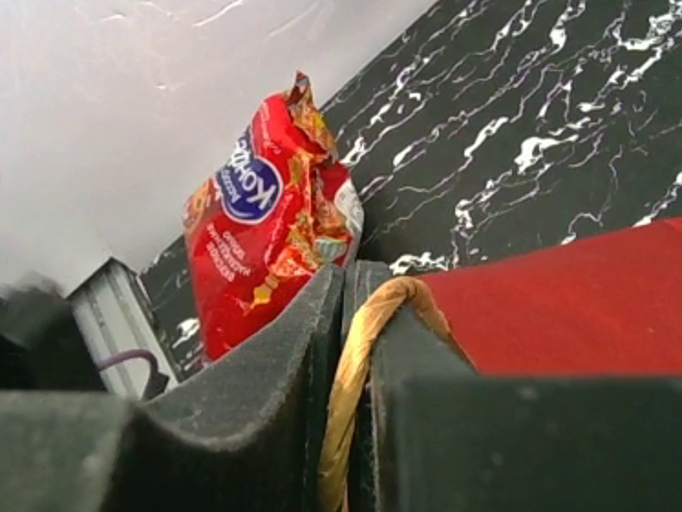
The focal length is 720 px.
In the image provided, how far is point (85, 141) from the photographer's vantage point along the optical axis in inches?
28.36

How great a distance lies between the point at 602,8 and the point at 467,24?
0.144m

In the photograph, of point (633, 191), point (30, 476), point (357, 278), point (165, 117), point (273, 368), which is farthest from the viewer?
point (165, 117)

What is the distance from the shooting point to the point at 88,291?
2.678 feet

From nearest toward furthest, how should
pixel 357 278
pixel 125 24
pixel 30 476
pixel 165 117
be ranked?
pixel 30 476 → pixel 357 278 → pixel 125 24 → pixel 165 117

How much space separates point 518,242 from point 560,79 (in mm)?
175

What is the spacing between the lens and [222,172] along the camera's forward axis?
2.078 feet

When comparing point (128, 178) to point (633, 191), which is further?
point (128, 178)

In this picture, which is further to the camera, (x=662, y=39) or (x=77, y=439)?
(x=662, y=39)

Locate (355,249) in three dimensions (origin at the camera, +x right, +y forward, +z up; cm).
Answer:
(1.3, 59.8, 0.6)

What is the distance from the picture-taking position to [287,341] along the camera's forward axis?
10.4 cm

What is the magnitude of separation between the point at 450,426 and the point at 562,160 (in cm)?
57.7

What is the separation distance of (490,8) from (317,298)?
26.86 inches

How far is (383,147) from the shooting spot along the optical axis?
699 millimetres

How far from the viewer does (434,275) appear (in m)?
0.570

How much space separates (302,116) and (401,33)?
0.717 feet

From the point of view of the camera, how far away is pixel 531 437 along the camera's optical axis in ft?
0.129

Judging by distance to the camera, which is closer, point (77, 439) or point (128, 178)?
point (77, 439)

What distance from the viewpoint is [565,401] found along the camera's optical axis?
0.040 m

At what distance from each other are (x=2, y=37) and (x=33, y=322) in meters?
0.489

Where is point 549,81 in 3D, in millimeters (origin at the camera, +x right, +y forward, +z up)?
(191, 635, 159)

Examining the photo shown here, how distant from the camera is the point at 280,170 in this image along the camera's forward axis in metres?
0.594

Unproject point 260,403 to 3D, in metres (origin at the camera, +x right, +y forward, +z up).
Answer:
(-0.009, 0.081, -0.016)
